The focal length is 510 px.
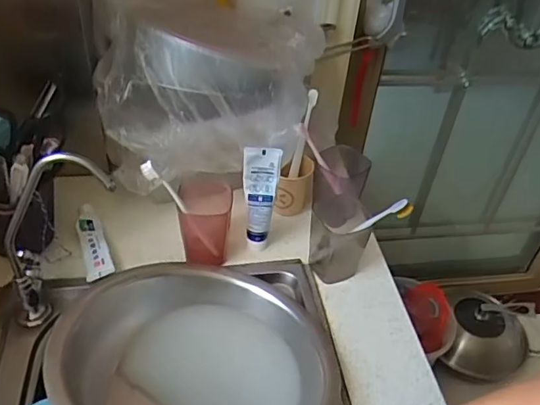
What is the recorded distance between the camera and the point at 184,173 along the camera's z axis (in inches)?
29.36

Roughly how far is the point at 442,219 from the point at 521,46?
1.922 ft

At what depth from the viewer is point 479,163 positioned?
1.483m

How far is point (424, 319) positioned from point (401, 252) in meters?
0.305

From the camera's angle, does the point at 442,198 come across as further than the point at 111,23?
Yes

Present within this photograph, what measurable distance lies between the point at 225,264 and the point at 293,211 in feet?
0.495

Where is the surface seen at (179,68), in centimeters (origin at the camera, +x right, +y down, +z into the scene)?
(-12.0, -17.7, 68.4)

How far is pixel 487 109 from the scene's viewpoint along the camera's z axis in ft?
4.384

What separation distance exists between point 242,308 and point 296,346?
0.098m

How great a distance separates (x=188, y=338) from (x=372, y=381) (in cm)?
23.5

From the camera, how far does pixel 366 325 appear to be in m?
0.660

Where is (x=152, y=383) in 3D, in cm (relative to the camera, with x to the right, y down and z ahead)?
(-13.9, 21.5, 60.2)

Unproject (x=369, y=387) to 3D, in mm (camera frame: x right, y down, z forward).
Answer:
(118, 219, 595)

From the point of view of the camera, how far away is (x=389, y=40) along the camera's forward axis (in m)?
1.079

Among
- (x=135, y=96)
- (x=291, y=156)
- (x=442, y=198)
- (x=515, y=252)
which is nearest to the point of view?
(x=135, y=96)

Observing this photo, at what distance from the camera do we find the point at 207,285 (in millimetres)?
689

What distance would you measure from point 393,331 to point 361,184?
21.6cm

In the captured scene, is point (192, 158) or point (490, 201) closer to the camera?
point (192, 158)

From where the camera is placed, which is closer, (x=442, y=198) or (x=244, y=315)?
(x=244, y=315)

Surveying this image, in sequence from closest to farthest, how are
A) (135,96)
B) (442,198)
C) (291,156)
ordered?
(135,96), (291,156), (442,198)

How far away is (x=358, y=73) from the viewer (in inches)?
45.75

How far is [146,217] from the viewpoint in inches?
31.53

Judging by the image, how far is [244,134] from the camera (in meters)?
0.742
